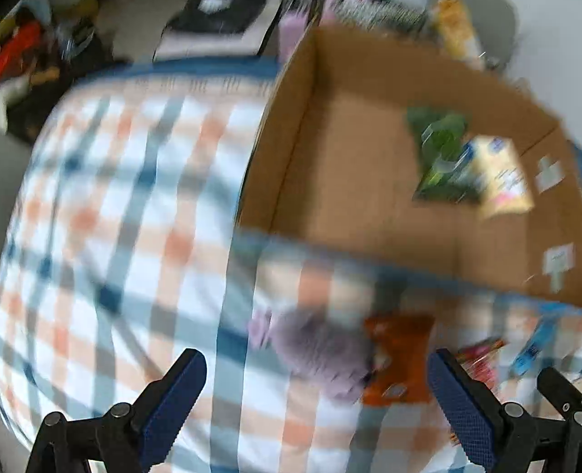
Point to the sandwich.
Not in the image.
Does the photo show a checked tablecloth? Write 1 for yes and 0 for no.
1
What distance separates point x=254, y=288 from the camera in millimeters? Roughly is fine.
Approximately 259 mm.
Give the pixel coordinates of an orange snack bag.
x=397, y=356
Depth reading at point x=286, y=63 in millimeters? Roughly is fine.
Approximately 214 mm.
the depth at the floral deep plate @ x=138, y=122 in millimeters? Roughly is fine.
No floral deep plate in view.
